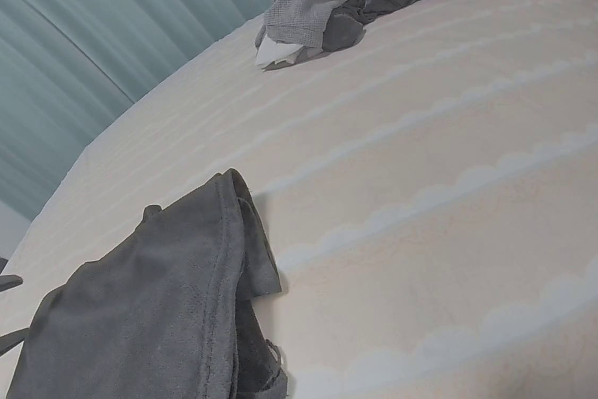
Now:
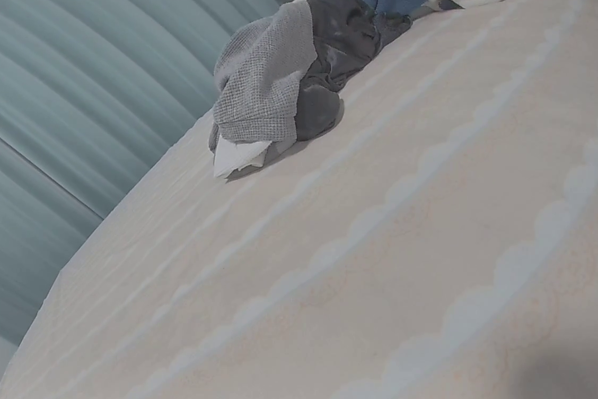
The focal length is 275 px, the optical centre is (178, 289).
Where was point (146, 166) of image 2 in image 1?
[188, 55]
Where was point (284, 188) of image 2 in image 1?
[303, 77]
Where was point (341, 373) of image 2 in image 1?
[306, 153]
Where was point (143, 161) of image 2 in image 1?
[183, 52]
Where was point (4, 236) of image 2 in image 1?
[32, 110]
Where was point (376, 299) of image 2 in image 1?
[334, 125]
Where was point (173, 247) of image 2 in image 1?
[213, 111]
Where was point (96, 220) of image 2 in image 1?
[128, 100]
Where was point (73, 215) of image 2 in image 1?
[106, 95]
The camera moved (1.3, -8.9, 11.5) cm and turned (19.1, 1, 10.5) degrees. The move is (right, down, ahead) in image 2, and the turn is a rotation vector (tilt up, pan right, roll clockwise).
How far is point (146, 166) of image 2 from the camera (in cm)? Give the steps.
In image 1: (188, 55)
Lens distortion: too large to triangulate
Depth: about 141.8 cm
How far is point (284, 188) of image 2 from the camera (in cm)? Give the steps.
In image 1: (303, 77)
Lens distortion: too large to triangulate
Depth: about 21.5 cm
